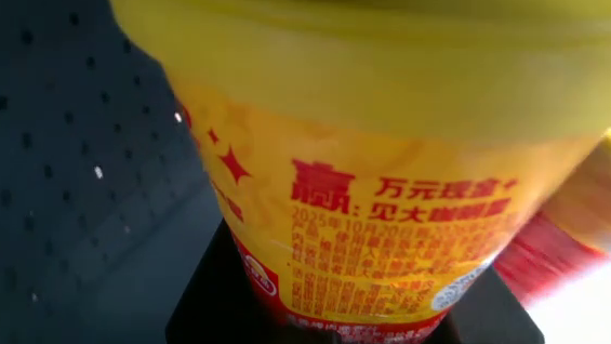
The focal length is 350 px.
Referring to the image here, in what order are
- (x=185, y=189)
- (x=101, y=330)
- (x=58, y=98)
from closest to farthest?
(x=58, y=98), (x=101, y=330), (x=185, y=189)

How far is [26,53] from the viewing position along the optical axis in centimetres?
17.4

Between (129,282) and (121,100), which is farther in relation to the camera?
(129,282)

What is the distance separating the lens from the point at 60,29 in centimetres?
18.3

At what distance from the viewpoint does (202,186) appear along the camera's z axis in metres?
0.359

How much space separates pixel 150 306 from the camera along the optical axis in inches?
10.82

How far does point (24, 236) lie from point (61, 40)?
4.74 inches

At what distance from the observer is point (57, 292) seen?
0.833ft

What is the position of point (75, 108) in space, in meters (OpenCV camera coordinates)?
(-0.135, -0.037, 0.208)

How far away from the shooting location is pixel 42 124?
19.5 cm

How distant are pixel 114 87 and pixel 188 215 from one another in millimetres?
146

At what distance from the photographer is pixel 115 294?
27.7 centimetres

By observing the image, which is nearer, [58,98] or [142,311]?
[58,98]

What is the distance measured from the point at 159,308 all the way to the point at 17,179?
139 millimetres

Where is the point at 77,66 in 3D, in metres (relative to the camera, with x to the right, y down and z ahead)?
(-0.128, -0.059, 0.198)

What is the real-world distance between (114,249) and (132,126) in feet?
0.352

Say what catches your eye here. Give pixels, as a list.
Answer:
- can (390,220)

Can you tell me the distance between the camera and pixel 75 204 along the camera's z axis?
0.236m
